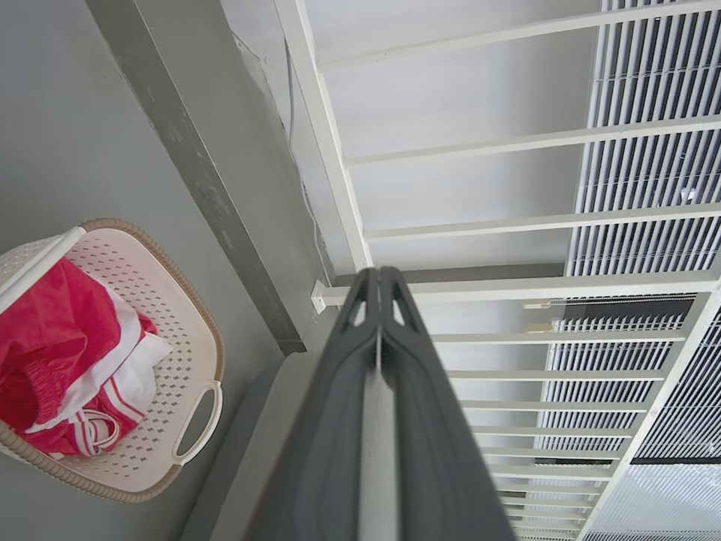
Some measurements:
Query: How much distance separates the camera from the point at 120,512?
Result: 50.3 cm
Query: Distance from camera to the point at 632,515: does it exceed 300 cm? Reply YES or NO.
Result: NO
Query: Depth estimate for the point at 153,235, please.
Result: 59.5 cm
Query: Which of the two, the point at 147,258 or the point at 324,44, is further from the camera?
Result: the point at 324,44
